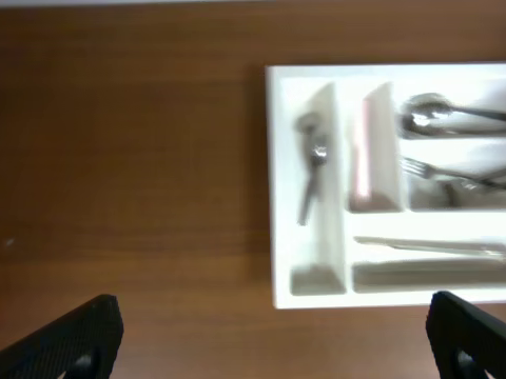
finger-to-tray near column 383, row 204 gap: 42.7 cm
